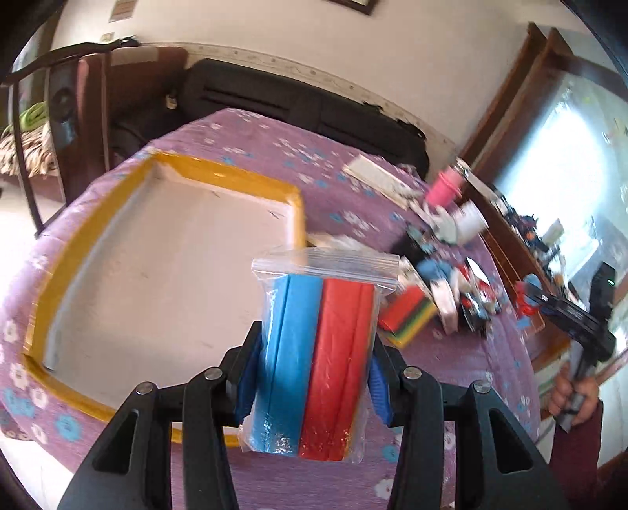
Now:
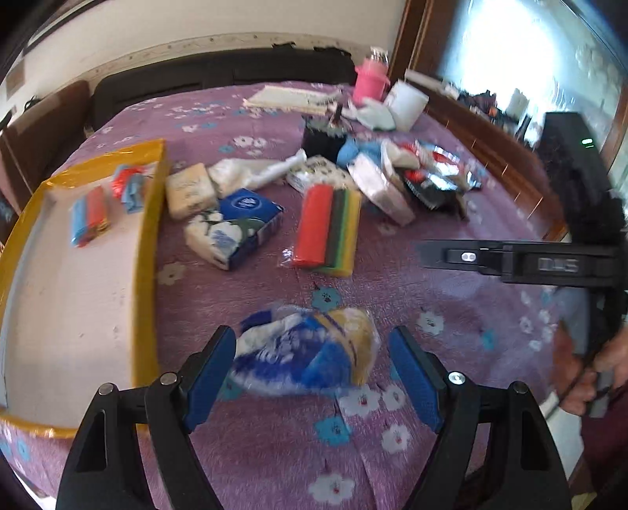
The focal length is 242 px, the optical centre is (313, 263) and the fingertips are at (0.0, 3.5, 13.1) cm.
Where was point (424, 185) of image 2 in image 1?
[471, 312]
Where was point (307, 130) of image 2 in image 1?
[408, 238]
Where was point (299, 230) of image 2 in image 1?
[389, 308]
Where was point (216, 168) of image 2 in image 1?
[340, 240]
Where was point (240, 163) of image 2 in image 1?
[358, 246]
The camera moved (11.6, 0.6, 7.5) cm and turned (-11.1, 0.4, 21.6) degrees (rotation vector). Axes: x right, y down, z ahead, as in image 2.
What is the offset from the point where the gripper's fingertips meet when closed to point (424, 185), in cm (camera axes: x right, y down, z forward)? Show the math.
Same point in image 1: (471, 312)
Lens distortion: too large to triangulate
Depth ≈ 22.3 cm
Right of the camera ≈ 11.5 cm
Down from the camera ≈ -8.1 cm
From the fingertips = (right, down, depth) - fingertips = (11.5, -8.1, 22.3) - (0.0, 3.5, 13.1) = (11.5, -11.6, 9.2) cm
Between the fingers? no
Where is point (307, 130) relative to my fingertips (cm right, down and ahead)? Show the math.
Same point in image 1: (408, 238)
Lens distortion: too large to triangulate
Depth ≈ 26.8 cm
Right of the camera ≈ -0.6 cm
Down from the camera ≈ -16.6 cm
From the fingertips = (right, down, depth) - fingertips = (-0.6, -16.6, 26.8) - (0.0, 3.5, 13.1) = (-0.6, -20.1, 13.7) cm
Between the fingers? no
